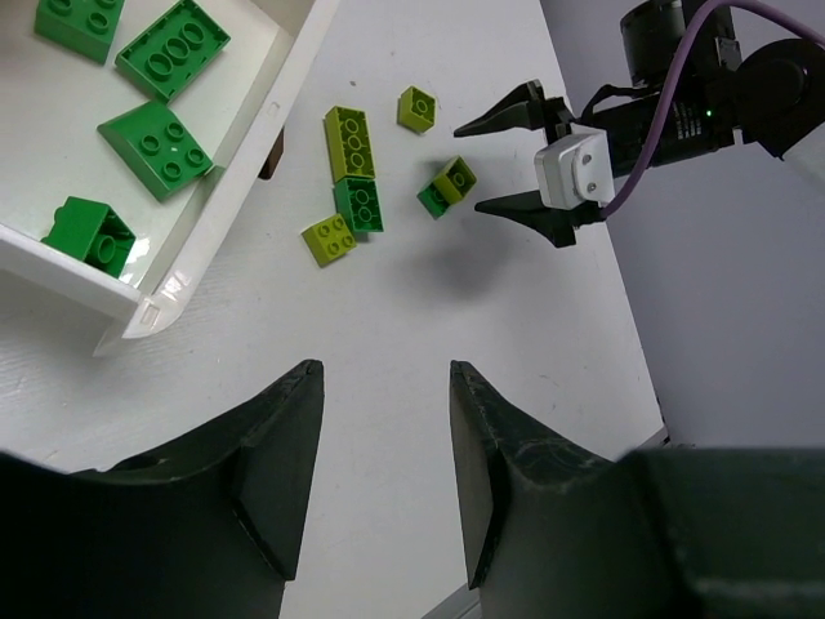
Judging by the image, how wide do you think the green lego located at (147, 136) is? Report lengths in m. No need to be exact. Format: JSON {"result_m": 0.05}
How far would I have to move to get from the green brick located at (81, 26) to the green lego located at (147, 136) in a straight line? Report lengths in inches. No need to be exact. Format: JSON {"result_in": 2}
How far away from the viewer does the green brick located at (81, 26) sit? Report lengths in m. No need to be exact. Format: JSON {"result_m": 0.25}
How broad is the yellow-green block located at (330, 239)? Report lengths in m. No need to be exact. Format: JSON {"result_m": 0.03}
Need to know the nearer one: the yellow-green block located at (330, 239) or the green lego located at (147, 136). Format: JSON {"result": "green lego"}
